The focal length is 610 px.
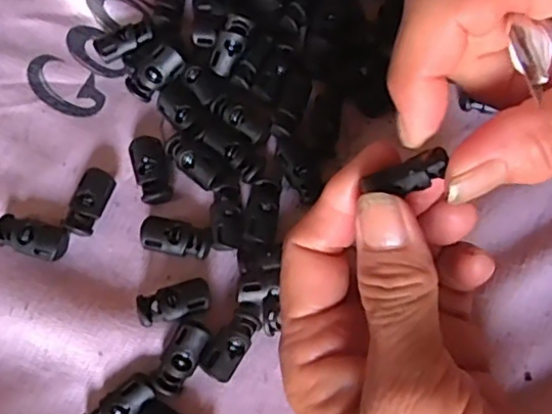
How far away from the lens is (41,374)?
234 millimetres

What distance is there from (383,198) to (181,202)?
106 mm

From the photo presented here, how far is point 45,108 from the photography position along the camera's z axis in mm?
271

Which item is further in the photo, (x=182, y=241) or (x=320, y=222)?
(x=182, y=241)

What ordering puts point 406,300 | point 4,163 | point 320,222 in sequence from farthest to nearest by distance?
point 4,163 → point 320,222 → point 406,300

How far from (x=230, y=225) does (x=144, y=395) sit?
0.07m

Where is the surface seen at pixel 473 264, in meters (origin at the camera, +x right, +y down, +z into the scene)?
(0.066, 0.019, 0.204)

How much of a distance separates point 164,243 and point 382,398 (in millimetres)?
113

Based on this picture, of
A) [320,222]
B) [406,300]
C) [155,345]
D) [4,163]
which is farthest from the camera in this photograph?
[4,163]

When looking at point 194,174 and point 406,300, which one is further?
point 194,174

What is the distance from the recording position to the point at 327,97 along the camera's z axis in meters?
0.27

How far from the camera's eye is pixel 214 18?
0.28m

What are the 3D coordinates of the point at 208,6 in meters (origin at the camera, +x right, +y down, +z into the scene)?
(-0.031, -0.090, 0.276)

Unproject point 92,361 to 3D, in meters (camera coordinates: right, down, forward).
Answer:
(-0.069, 0.058, 0.232)

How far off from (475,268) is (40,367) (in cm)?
16.5

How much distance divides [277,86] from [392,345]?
132 millimetres

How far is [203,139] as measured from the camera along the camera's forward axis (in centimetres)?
25.8

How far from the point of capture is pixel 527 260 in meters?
0.24

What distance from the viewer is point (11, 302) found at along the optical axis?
9.44 inches

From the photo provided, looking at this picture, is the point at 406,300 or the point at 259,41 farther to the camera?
the point at 259,41

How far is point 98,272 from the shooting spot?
0.818 ft

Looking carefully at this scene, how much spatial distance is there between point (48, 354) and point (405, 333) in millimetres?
141

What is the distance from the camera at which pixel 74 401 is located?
231 millimetres
